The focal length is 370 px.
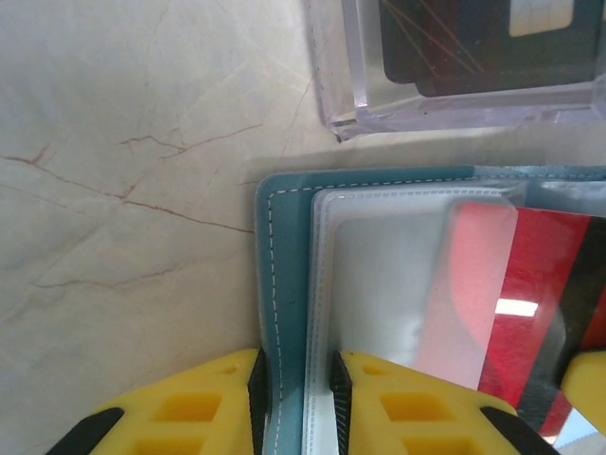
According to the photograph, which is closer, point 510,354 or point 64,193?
point 64,193

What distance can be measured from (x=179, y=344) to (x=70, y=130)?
1.91 inches

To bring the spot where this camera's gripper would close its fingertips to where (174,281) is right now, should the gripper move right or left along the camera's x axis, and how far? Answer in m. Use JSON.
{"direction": "left", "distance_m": 0.027}

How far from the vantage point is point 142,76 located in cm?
6.5

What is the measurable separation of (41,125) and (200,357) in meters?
0.057

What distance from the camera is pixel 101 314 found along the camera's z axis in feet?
0.239

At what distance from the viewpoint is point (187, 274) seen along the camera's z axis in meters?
0.079

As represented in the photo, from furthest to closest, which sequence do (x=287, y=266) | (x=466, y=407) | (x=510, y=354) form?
(x=510, y=354), (x=287, y=266), (x=466, y=407)

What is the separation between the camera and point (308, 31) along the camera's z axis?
0.077 m

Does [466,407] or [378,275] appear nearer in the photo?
[466,407]

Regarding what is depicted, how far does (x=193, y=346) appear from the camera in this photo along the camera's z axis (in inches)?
3.31

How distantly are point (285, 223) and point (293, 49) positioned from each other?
3.6 cm

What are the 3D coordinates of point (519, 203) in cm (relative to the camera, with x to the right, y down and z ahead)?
(5.7, -0.7, 9.6)

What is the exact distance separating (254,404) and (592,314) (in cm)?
9.5

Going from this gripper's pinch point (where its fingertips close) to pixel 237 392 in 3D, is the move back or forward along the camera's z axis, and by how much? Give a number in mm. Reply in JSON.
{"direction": "back", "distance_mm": 26}

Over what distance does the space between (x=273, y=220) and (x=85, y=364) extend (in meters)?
0.048

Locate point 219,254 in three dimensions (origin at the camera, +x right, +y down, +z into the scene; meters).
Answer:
(-0.017, 0.006, 0.081)

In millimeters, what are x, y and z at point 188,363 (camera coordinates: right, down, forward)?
(-25, 31, 85)

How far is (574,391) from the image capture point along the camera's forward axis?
10.5cm

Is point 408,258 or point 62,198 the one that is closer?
point 62,198

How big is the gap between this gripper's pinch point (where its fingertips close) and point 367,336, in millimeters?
19

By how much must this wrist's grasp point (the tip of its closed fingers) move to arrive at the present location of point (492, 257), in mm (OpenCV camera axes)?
(48, -28, 0)

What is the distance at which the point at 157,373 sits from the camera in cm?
8.2

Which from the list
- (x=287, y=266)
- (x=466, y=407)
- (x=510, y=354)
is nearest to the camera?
(x=466, y=407)

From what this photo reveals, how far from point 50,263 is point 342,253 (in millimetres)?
58

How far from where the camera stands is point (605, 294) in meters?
0.099

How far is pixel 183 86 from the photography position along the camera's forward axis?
0.069 m
